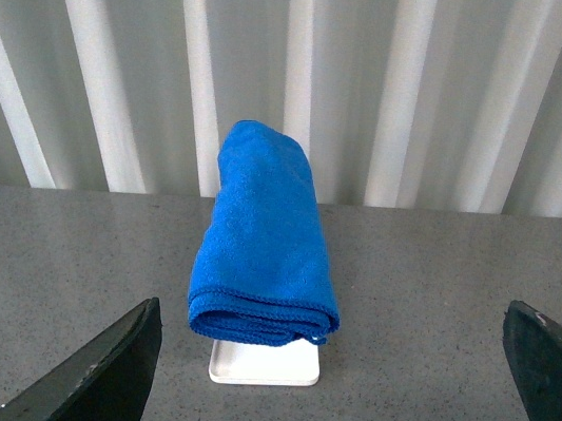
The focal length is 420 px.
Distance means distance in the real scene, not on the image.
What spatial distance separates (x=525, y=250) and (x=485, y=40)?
12.23 inches

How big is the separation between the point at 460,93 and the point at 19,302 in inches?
25.55

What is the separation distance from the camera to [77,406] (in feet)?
0.219

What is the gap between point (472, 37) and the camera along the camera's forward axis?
587mm

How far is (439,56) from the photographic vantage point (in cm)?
58.4

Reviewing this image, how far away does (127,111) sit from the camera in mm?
638

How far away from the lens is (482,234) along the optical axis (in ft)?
2.156

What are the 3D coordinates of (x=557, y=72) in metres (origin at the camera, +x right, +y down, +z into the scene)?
(0.402, -0.201, 0.606)

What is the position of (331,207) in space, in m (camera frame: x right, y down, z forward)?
(0.086, -0.005, 0.716)

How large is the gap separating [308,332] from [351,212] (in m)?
0.420

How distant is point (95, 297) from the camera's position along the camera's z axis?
489mm

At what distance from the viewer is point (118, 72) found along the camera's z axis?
0.607m

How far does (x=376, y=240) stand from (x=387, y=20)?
30.5 cm

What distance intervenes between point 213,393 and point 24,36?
0.554 meters

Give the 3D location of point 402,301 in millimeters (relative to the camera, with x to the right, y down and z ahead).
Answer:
(146, 110, 501)

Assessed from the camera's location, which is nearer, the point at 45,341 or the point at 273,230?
the point at 273,230

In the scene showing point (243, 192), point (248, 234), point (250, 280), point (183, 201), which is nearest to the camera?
point (250, 280)

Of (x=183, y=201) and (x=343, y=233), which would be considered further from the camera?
(x=183, y=201)

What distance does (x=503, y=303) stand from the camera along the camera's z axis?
0.505m

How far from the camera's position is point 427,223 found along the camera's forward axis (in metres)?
0.682

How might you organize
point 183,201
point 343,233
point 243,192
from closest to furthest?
point 243,192 → point 343,233 → point 183,201

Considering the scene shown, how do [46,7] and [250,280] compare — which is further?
[46,7]

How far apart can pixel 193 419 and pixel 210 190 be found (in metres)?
0.417
